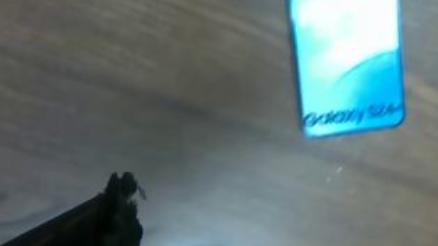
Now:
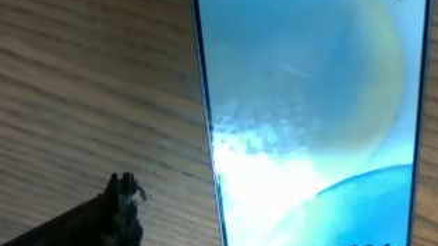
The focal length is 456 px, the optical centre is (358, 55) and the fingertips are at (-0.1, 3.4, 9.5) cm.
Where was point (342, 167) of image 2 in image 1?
[361, 53]
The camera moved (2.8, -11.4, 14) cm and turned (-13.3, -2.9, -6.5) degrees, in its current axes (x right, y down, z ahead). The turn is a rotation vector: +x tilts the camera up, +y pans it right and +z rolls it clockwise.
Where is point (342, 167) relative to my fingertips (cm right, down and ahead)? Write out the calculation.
In image 1: (361, 53)
Lens distortion: small
Corrected for the turn = (361, 53) rotated by (13.3, 2.9, 6.5) degrees = (391, -53)
Shift in y = -53 − 167 = -220 px
Pixels from centre = -53 − 55 = -108 px
Depth = (focal length × move down − pixels from centre × move ahead) ÷ shift = (456 × (-11.4) − (-108) × 14) ÷ (-220) = (-5198.4 − (-1512)) ÷ (-220) = -3686.4 ÷ (-220) = 16.8 cm
Right of the camera = (x − centre x) × depth ÷ focal length = (342 − 358) × 16.8 ÷ 456 = -0.6 cm
Down from the camera = (y − centre y) × depth ÷ focal length = (167 − 55) × 16.8 ÷ 456 = 4.1 cm
From the fingertips = (right, down, depth) − fingertips = (-0.6, 4.1, 16.8) − (-0.1, 3.4, 9.5) = (-0.5, 0.7, 7.3) cm
If I closed now, would that point be between the fingertips? no
